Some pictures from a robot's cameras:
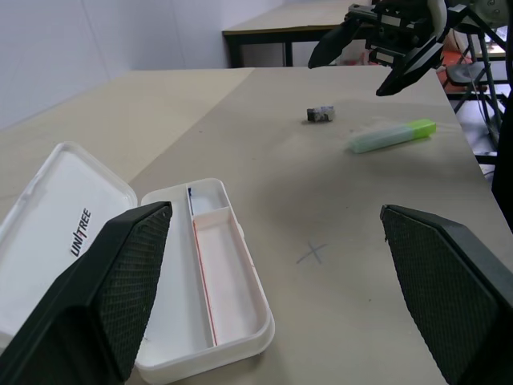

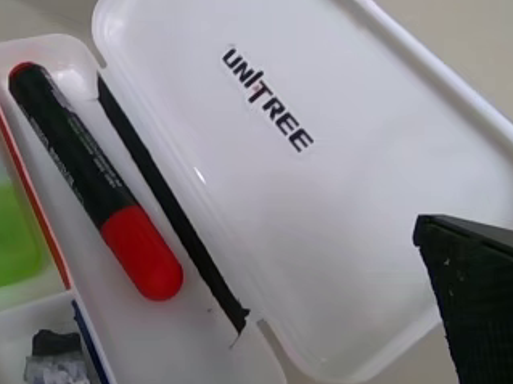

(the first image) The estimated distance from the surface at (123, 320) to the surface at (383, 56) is 34.7 cm.
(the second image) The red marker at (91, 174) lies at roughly 23.5 cm from the camera.
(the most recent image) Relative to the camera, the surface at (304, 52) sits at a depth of 22.2 cm.
